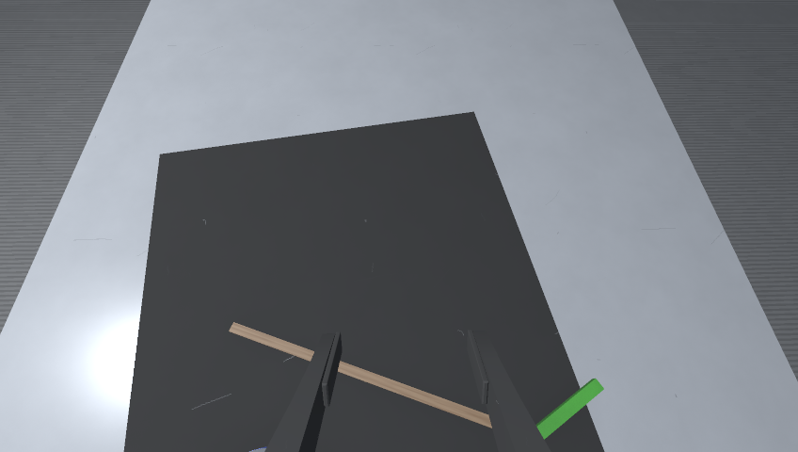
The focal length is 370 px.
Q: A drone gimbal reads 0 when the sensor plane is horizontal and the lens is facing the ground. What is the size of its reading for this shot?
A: ~27 degrees
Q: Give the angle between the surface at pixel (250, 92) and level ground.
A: ~0 degrees
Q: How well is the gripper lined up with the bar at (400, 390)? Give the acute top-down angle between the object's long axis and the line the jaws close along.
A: ~19 degrees
